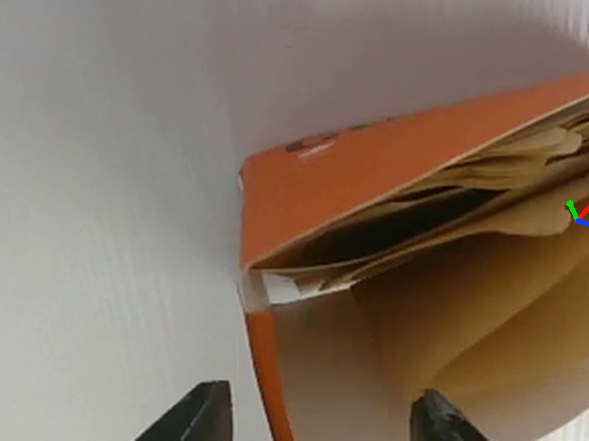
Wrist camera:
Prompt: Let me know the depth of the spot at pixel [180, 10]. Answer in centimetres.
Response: 24.3

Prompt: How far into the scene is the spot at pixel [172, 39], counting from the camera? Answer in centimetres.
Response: 24.6

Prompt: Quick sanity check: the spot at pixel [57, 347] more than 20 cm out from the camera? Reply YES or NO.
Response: YES.

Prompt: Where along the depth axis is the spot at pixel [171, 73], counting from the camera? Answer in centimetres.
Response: 24.9

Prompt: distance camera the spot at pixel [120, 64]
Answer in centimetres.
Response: 24.7

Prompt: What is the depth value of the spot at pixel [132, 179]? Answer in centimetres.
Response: 26.1

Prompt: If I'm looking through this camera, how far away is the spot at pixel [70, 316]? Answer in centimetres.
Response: 27.7

